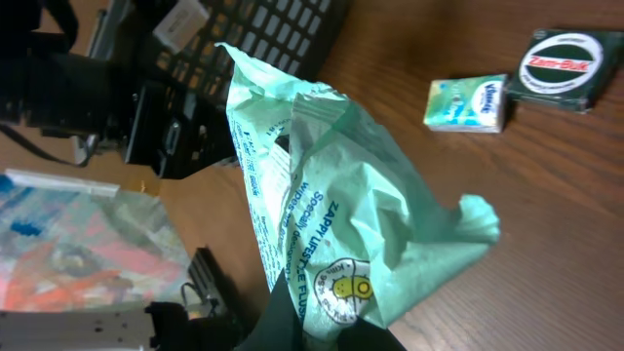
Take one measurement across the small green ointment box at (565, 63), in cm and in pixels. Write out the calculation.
Real size ≈ 6.5 cm
Edge pixels: (557, 105), (572, 32)
Size in the image = √((572 - 557)² + (105 - 32)²) = 75 px
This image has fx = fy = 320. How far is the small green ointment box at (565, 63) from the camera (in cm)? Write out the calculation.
Distance from the camera = focal length · real size / size in the image = 320 · 6.5 / 75 = 27.7 cm
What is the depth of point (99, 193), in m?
0.863
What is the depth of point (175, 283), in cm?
112.3
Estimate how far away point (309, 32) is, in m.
0.483
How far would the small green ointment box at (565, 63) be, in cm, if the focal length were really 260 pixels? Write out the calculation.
Distance from the camera = focal length · real size / size in the image = 260 · 6.5 / 75 = 22.5 cm
